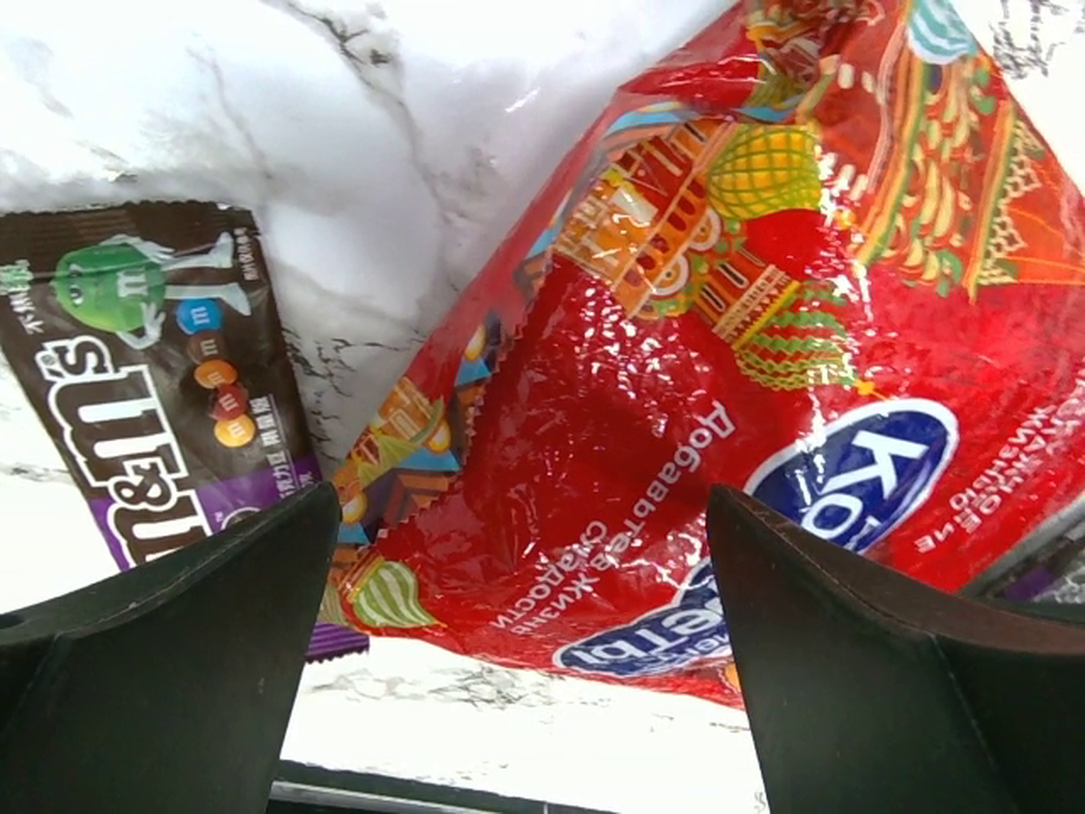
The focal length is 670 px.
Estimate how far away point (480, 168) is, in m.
0.161
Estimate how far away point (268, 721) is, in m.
0.114
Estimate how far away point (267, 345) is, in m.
0.162
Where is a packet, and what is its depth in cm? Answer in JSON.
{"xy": [792, 280], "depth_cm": 12.4}
